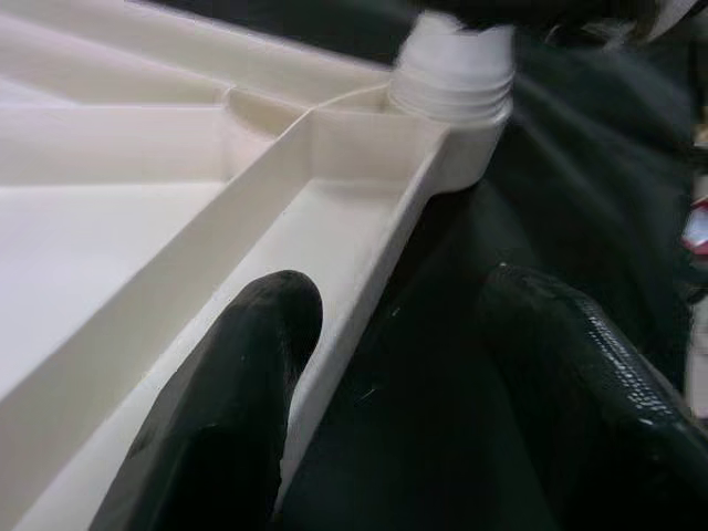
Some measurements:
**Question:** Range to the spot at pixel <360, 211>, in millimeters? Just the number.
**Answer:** 195

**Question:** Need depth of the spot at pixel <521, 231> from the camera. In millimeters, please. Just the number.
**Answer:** 208

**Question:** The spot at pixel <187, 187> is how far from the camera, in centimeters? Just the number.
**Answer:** 19.3

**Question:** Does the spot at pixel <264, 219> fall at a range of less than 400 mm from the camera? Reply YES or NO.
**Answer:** YES

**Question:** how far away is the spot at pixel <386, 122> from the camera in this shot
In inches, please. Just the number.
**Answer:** 7.6

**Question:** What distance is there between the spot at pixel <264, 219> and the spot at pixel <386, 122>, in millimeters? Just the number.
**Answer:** 67

